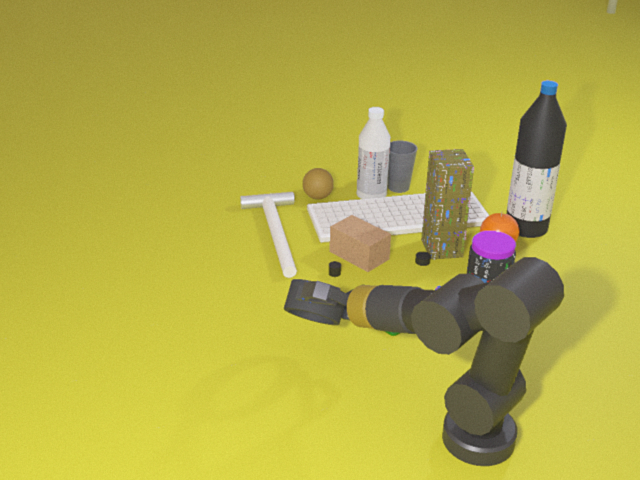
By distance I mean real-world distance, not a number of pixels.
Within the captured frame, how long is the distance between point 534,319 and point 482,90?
1.418 meters

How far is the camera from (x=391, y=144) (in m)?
1.954

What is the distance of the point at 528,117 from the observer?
1.711 metres

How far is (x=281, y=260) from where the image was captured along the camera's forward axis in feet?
5.573

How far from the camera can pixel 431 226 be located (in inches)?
67.65

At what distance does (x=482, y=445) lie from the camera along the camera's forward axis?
4.209 feet

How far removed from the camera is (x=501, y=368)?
1212mm

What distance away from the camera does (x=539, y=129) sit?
1.696 metres

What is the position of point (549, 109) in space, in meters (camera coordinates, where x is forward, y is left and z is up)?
(1.691, -0.427, 0.243)

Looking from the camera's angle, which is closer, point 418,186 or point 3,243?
point 3,243

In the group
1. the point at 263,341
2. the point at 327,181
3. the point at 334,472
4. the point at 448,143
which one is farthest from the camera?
the point at 448,143

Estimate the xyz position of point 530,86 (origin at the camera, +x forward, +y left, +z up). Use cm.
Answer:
(247.7, -57.3, 41.8)

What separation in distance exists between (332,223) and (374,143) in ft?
0.624

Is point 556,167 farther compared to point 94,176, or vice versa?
point 94,176

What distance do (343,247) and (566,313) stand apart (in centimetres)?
42.5

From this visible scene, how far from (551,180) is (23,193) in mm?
1092

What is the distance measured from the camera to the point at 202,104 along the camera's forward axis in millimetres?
2338
